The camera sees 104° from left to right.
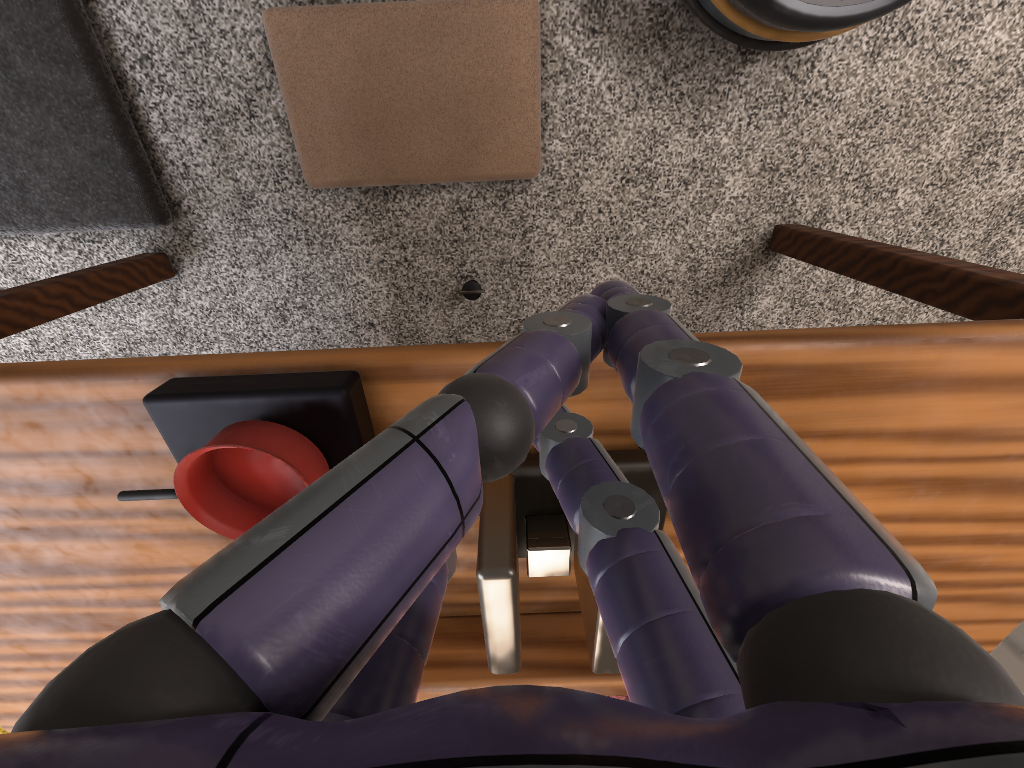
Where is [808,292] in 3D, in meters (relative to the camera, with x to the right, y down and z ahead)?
(0.894, -0.276, 1.211)

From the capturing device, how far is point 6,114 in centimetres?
91.6

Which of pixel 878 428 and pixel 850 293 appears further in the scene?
pixel 850 293

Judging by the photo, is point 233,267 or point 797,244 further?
point 233,267

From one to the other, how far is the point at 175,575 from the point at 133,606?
11.7cm

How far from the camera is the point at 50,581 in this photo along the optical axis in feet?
1.91

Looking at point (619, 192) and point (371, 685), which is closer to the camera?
point (371, 685)

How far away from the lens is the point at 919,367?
1.412 ft

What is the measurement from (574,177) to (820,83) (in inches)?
23.92

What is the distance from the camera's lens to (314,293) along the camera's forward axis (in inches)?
46.82

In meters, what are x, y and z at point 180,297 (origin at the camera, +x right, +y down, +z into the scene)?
(-0.981, -0.256, 1.189)

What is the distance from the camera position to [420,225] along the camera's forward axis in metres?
1.10

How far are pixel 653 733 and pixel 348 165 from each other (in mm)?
1182

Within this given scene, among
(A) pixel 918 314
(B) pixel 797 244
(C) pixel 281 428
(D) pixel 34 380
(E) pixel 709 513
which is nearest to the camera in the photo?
(E) pixel 709 513

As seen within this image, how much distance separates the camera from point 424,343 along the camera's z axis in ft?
4.18

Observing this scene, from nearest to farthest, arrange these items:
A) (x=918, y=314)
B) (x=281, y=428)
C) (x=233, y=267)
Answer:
(x=281, y=428)
(x=233, y=267)
(x=918, y=314)

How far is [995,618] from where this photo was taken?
0.66 metres

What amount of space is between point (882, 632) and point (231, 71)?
1.35m

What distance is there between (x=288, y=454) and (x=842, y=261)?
1121 mm

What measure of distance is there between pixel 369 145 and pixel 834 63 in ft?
3.65

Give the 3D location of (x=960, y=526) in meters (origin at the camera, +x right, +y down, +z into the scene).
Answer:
(0.618, 0.196, 0.554)

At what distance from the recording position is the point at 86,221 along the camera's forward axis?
1.03 metres

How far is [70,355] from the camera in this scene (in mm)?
1275
